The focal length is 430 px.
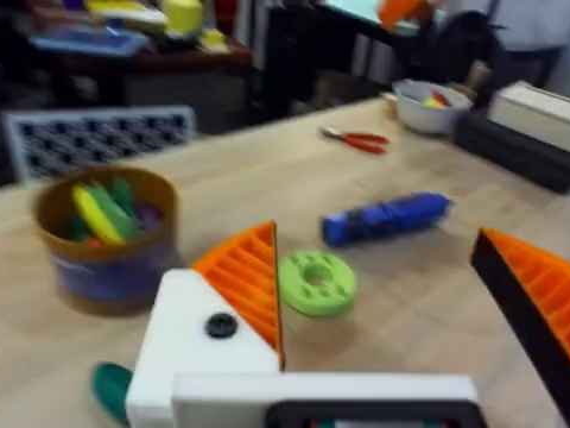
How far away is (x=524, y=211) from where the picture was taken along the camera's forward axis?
2.315 ft

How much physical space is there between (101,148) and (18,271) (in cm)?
121.5

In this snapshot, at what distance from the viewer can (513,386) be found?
424mm

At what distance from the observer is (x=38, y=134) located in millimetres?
1493

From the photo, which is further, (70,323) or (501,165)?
(501,165)

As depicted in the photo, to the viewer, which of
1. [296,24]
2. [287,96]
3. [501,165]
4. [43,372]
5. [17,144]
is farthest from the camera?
[287,96]

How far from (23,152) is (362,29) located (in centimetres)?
151.4

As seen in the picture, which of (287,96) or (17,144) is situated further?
(287,96)

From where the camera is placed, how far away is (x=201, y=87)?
3.62 metres

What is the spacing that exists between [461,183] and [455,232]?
0.16 m

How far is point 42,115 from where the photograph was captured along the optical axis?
1482mm

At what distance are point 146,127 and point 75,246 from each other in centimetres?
134.3

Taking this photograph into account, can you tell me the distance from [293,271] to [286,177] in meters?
0.24

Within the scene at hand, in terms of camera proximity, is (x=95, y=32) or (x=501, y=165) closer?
(x=501, y=165)

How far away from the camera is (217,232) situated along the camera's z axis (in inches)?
22.32

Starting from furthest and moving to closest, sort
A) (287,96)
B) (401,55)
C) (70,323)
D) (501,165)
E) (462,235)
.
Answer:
(287,96) → (401,55) → (501,165) → (462,235) → (70,323)

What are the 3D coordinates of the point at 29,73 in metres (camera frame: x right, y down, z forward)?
(-1.779, -0.978, 2.973)

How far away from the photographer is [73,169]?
1571 millimetres

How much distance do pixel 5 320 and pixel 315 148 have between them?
0.56m

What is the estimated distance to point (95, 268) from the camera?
1.281ft

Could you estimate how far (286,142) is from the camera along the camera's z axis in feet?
2.66

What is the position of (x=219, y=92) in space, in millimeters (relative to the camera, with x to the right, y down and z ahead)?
(-548, -1010, 3590)

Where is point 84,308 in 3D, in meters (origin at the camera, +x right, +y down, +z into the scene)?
(-0.206, 0.097, 0.439)
